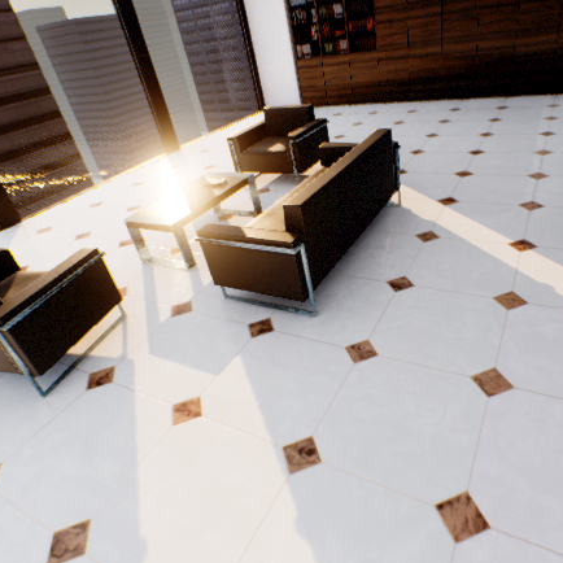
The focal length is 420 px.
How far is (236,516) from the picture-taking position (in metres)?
1.83

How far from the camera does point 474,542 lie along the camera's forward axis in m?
1.51

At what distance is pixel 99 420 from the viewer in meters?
2.50

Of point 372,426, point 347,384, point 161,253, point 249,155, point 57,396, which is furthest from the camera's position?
point 249,155

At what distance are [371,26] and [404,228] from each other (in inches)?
230

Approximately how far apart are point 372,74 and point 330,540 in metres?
8.29

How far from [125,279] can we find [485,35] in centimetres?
691

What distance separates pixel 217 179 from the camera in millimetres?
4280

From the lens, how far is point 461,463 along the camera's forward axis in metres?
1.78

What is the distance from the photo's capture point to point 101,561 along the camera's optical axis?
1815mm

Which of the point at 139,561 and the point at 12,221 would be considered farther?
the point at 12,221

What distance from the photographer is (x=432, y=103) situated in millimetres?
7529

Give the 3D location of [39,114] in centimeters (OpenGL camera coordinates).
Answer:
(-3237, 2265, -6010)

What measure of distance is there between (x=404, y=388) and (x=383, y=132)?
233cm

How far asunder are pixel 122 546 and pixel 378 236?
282 cm

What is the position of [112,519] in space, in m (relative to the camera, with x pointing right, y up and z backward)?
(-0.75, -1.07, -1.96)

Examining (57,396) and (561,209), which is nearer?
(57,396)

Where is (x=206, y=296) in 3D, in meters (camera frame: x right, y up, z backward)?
(-0.57, -0.12, -3.39)

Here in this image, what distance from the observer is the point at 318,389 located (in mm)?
2320

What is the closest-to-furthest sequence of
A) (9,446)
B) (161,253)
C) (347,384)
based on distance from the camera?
(347,384), (9,446), (161,253)

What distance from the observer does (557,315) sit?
2383 mm

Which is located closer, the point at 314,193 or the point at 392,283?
the point at 314,193

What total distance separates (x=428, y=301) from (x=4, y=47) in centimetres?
6997
